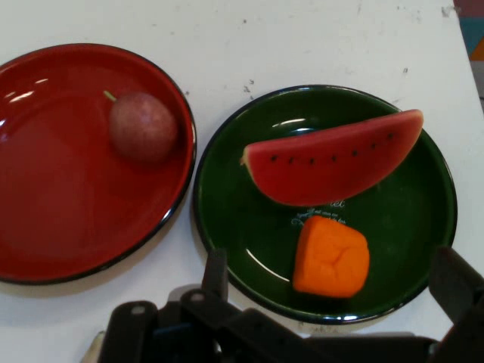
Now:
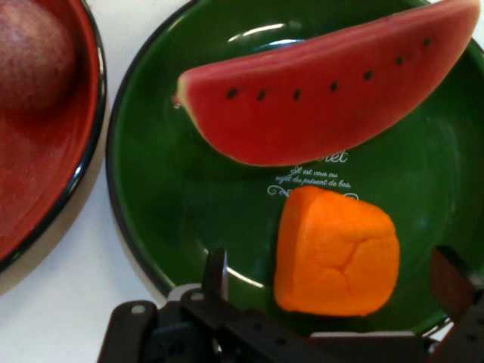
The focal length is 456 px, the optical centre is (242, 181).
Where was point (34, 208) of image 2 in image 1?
[145, 222]
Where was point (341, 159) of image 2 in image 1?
[340, 205]
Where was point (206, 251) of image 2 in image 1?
[252, 257]
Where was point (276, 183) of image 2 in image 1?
[297, 217]
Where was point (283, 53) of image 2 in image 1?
[304, 137]
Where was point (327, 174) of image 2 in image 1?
[331, 214]
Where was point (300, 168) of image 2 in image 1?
[313, 209]
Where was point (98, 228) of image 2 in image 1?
[183, 238]
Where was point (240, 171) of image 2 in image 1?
[274, 208]
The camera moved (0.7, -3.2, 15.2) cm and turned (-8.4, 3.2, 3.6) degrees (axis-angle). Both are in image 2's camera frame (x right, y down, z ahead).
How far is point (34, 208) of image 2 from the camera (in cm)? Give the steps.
In image 1: (145, 222)
Lens distortion: small
Without the rotation = (145, 222) rotated by (8.4, -3.2, -3.6) degrees = (119, 162)
Disparity in x = 119 - 34 = 85 px
Pixels from centre = 119 - 242 = -123 px
Depth = (focal length × move right - pixels from centre × move ahead) / disparity = (456 × 0.7 - (-123) × 15.2) / 85 = (319.2 - (-1869.6)) / 85 = 2188.8 / 85 = 25.8 cm
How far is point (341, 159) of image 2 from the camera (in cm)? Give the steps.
In image 1: (340, 205)
Lens distortion: small
Without the rotation = (340, 205) rotated by (8.4, -3.2, -3.6) degrees = (313, 133)
Disparity in x = 313 - 341 = -28 px
Pixels from centre = 313 - 242 = 71 px
Depth = (focal length × move right - pixels from centre × move ahead) / disparity = (456 × 0.7 - 71 × 15.2) / (-28) = (319.2 - 1079.2) / (-28) = -760 / (-28) = 27.1 cm
